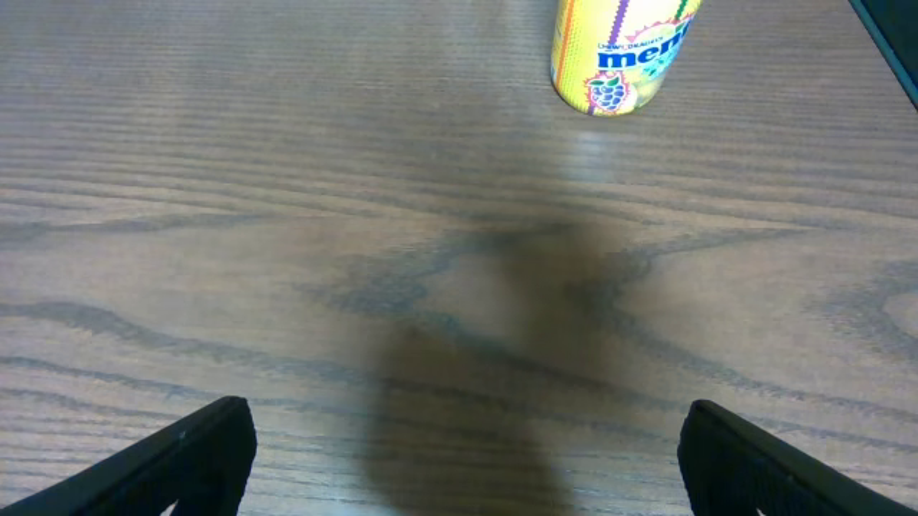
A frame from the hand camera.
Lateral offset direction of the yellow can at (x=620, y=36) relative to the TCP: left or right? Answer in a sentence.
Relative to the gripper, the yellow can at (x=620, y=36) is on the right.

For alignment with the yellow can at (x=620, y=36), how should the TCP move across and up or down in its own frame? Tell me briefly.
Move 6.4 cm to the right and 7.0 cm up.

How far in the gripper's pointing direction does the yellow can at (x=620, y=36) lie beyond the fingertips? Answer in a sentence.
The forward distance from the fingertips along the approach axis to the yellow can at (x=620, y=36) is 13.6 cm.

